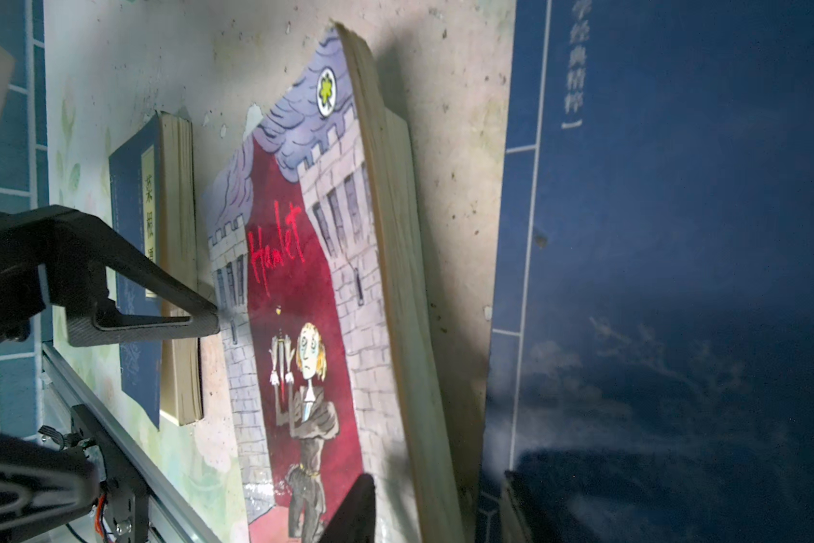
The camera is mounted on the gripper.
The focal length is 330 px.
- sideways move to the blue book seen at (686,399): Right: 6 centimeters
